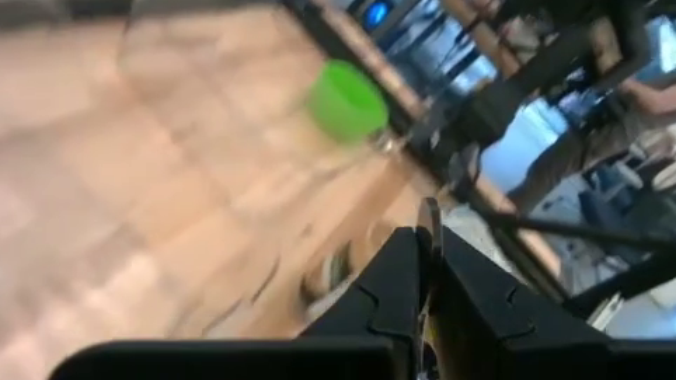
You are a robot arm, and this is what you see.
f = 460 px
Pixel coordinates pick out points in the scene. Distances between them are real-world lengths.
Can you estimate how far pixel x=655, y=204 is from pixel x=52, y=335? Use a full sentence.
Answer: The actual distance between pixel x=52, y=335 and pixel x=655, y=204 is close to 331.2cm.
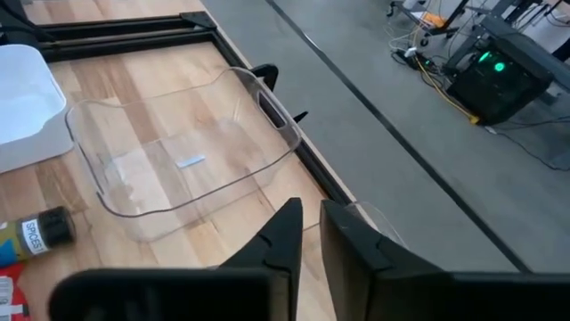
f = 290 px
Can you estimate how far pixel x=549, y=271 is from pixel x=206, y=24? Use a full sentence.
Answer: The actual distance between pixel x=206, y=24 and pixel x=549, y=271 is close to 231.9cm.
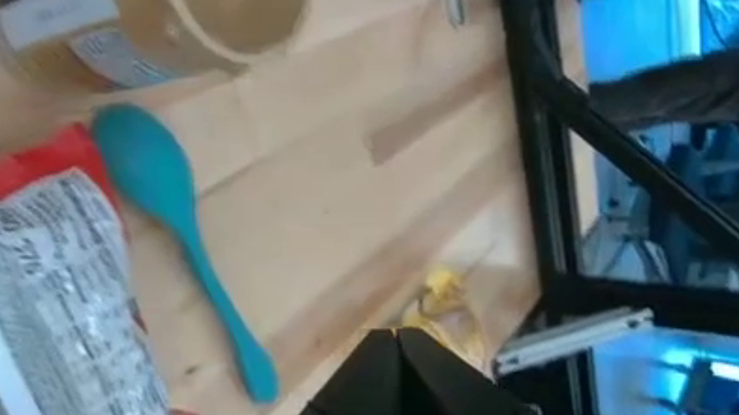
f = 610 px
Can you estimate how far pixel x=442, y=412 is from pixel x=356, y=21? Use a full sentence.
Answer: The actual distance between pixel x=356, y=21 and pixel x=442, y=412 is close to 34.3cm.
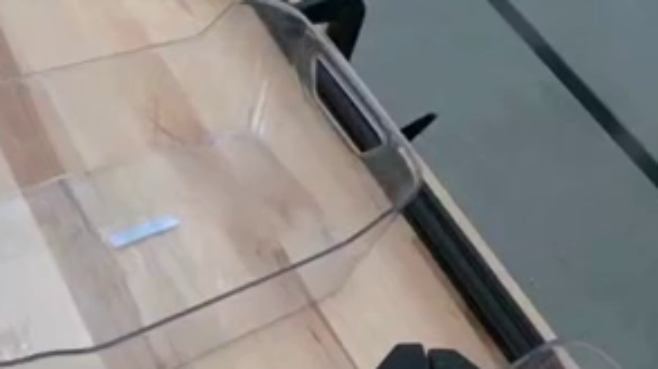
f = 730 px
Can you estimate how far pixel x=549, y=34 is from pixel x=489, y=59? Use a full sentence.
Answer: The actual distance between pixel x=489, y=59 and pixel x=549, y=34 is close to 31.5cm.
